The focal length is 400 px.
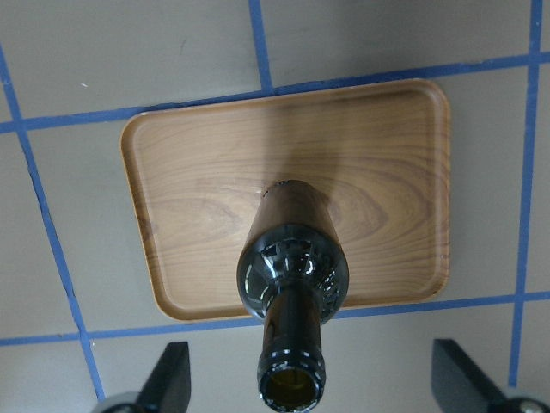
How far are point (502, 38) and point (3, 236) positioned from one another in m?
0.526

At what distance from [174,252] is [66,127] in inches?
6.30

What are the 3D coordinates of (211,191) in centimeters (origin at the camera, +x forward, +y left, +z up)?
(39.9, 6.6, 1.7)

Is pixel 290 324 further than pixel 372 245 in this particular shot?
No

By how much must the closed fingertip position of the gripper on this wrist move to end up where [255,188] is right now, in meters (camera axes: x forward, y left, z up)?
(0.237, 0.034, 0.077)

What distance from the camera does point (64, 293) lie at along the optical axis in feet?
1.436

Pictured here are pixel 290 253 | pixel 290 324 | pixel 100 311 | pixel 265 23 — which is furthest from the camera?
pixel 100 311

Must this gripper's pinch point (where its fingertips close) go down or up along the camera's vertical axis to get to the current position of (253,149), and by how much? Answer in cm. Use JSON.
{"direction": "up", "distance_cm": 11.4}

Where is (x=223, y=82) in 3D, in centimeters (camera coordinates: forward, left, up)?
(36.9, 5.0, 11.7)

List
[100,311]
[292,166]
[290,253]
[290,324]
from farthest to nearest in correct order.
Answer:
[100,311] > [292,166] > [290,253] > [290,324]

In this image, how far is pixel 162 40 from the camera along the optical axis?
0.360 m

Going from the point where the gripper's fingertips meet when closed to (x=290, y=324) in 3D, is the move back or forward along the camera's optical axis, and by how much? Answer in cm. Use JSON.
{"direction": "forward", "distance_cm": 2.2}

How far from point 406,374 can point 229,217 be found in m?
0.274

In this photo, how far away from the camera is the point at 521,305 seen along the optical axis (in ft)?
1.412

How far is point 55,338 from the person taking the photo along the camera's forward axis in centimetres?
45.5

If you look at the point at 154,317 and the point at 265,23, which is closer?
the point at 265,23

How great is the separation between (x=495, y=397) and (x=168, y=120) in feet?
1.126

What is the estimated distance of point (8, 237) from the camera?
420mm

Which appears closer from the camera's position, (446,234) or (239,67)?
(239,67)

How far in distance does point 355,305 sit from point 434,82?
0.238 m

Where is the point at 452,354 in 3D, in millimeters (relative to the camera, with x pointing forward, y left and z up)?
(133, -58, -49)

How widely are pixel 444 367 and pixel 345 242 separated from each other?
0.277 meters

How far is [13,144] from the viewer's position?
390 mm

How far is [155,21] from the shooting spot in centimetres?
35.5

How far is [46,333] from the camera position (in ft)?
1.488

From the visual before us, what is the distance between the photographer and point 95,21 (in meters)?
0.356

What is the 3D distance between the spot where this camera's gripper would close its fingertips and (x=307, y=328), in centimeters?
2.3
